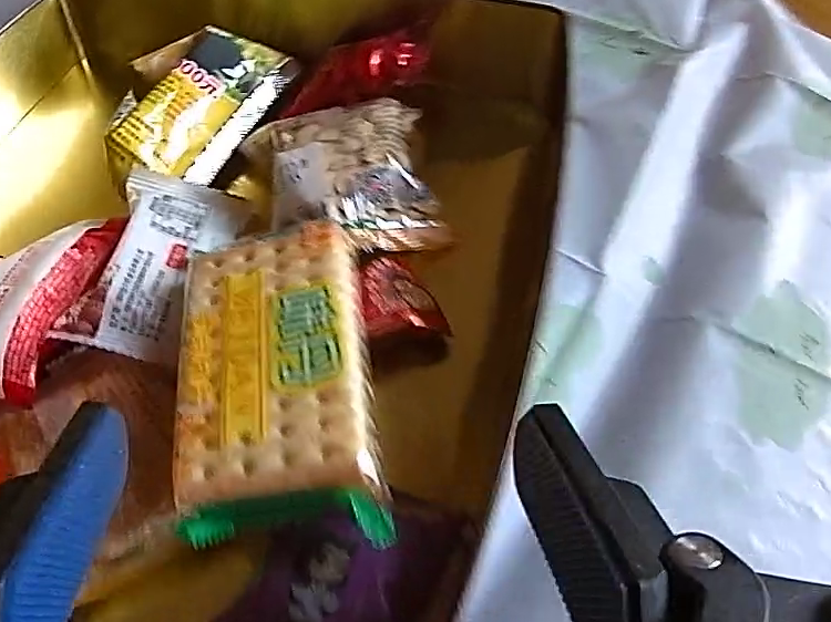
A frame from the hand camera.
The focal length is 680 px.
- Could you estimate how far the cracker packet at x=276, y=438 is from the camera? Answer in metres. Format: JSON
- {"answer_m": 0.142}
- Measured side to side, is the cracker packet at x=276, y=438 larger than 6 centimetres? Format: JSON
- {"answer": false}
